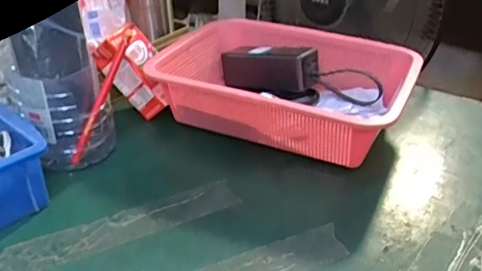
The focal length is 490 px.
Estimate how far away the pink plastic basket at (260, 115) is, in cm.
61.5
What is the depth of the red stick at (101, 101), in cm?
52.6
